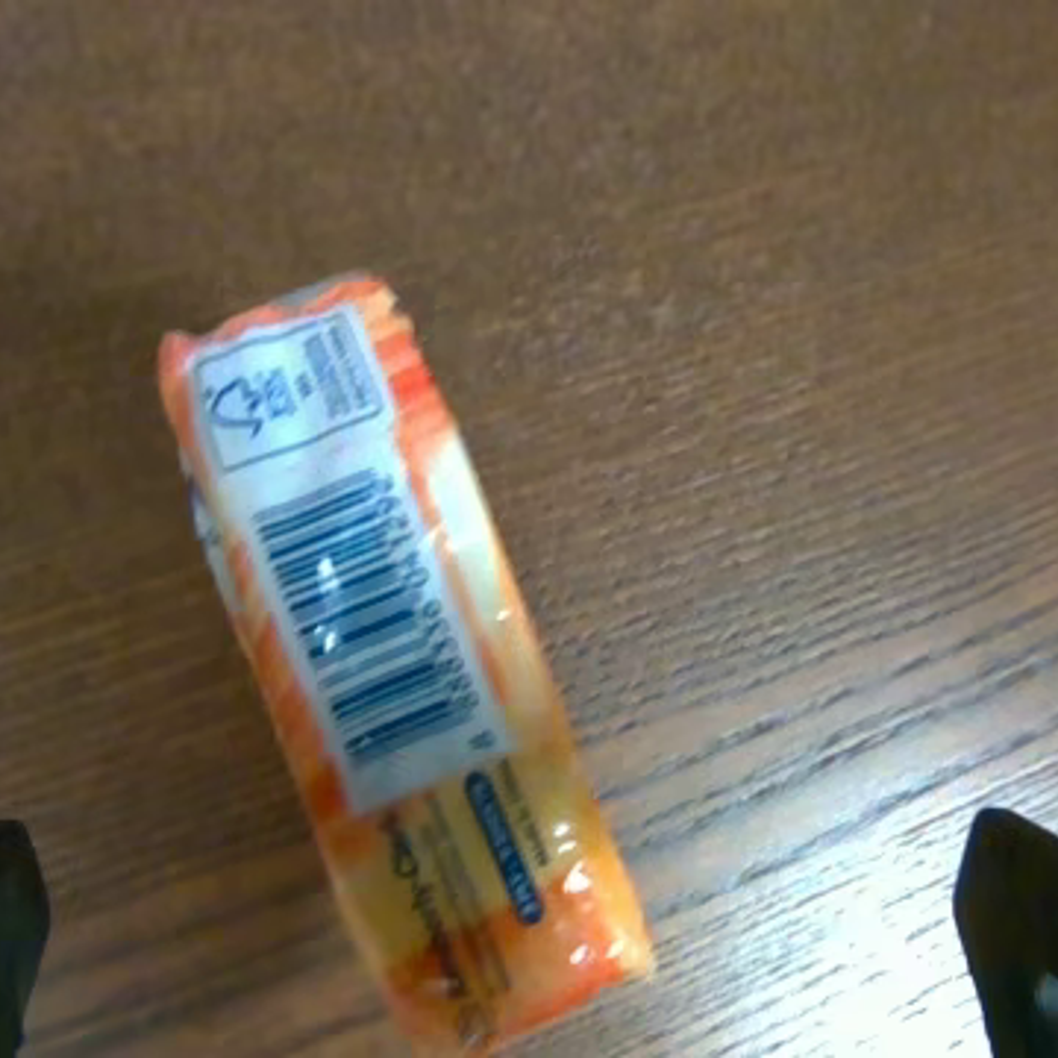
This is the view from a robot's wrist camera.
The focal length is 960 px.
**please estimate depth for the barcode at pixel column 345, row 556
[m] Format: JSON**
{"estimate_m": 0.09}

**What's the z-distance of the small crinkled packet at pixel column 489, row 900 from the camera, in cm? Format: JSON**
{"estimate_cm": 9}

